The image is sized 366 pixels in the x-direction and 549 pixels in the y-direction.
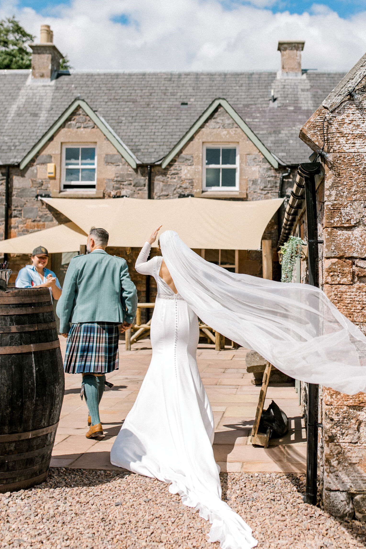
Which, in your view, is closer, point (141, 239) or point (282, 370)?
point (282, 370)

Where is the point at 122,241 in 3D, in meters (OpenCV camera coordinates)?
(-1.22, -0.67, 10.39)

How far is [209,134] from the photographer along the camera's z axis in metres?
12.9

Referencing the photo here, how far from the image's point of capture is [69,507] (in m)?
3.12

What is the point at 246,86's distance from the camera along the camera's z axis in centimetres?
1495

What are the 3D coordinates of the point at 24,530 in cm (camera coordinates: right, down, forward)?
(-85, 138, 281)

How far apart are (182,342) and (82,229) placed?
7.73m

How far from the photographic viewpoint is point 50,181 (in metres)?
13.1

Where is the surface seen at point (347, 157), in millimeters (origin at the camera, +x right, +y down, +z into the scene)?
(1023, -731, 3212)

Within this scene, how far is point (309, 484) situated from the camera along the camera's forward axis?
329 cm

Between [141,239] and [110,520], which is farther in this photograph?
[141,239]

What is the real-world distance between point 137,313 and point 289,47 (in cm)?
936

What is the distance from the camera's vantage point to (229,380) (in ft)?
24.1

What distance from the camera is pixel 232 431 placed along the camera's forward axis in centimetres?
484

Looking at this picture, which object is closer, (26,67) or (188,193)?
(188,193)

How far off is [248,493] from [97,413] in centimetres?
162

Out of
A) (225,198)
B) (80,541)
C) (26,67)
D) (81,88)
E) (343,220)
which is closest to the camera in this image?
(80,541)

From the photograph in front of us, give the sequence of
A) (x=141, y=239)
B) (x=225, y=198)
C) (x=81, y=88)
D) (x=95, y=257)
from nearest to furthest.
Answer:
1. (x=95, y=257)
2. (x=141, y=239)
3. (x=225, y=198)
4. (x=81, y=88)

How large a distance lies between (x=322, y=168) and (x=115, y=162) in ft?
33.7

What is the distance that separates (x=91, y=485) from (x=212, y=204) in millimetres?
8625

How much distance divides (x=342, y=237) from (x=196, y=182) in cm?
987

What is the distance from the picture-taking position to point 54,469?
12.3 feet

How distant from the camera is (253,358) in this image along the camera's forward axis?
586 centimetres
